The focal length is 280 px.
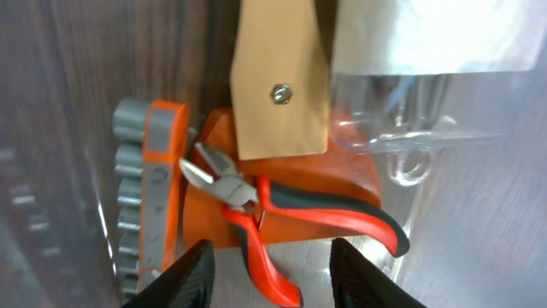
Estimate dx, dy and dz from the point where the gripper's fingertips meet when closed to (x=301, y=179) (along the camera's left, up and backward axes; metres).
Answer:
(-0.012, 0.024, -0.019)

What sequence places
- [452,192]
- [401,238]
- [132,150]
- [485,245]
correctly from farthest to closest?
[485,245], [452,192], [401,238], [132,150]

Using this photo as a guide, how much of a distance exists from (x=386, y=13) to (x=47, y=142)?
0.131 meters

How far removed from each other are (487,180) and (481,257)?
0.062m

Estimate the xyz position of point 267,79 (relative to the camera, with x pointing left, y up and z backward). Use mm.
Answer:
(2, 24, -91)

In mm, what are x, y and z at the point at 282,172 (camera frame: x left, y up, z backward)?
(-3, -7, -112)

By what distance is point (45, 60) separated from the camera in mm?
100

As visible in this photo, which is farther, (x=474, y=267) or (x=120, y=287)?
(x=474, y=267)

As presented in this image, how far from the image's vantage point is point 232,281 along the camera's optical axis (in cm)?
15.7

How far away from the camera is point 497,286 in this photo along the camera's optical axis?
197 mm

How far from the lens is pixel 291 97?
0.095 metres

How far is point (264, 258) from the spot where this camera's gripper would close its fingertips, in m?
0.033

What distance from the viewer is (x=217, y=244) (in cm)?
12.3

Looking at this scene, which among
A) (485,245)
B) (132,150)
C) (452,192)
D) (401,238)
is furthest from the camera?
(485,245)

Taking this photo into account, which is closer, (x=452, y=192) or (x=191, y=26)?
(x=191, y=26)

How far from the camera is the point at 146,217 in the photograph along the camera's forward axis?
0.107 meters

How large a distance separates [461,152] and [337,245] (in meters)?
0.102

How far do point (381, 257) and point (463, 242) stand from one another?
0.055m

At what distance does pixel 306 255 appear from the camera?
157mm

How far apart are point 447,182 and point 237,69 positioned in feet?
0.431

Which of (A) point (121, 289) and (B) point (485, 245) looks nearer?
(A) point (121, 289)

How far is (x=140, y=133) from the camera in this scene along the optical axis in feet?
0.313

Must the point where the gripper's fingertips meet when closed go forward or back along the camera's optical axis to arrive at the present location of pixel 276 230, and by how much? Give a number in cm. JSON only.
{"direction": "forward", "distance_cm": 2.8}

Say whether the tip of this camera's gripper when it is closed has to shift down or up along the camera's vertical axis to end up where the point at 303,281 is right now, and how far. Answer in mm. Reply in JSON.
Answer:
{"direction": "down", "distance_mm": 42}

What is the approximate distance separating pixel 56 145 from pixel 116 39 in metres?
0.051

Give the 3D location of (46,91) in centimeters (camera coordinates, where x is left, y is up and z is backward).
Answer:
(8.6, 2.4, -10.4)

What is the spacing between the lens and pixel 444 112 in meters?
0.134
